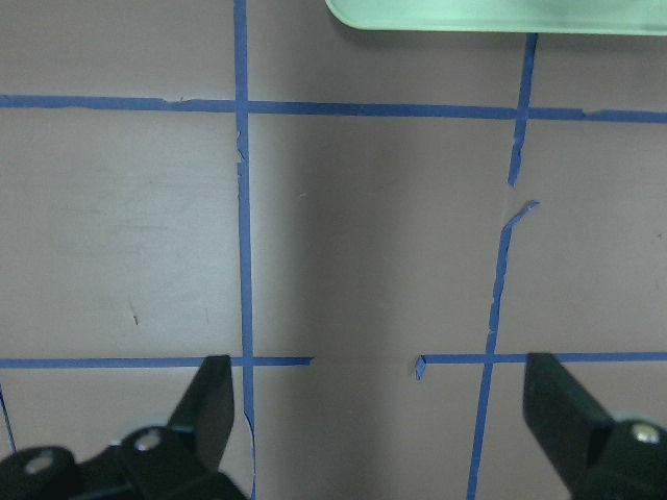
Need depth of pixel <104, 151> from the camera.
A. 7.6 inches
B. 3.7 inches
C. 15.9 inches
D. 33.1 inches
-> C
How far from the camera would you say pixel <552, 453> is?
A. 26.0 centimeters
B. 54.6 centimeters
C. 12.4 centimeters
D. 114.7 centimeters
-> C
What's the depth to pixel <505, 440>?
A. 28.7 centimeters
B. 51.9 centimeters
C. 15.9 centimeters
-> B
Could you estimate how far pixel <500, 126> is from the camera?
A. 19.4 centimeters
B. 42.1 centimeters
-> B
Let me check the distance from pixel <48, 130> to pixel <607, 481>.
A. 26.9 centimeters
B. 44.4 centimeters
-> B
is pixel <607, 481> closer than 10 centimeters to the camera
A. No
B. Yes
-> B
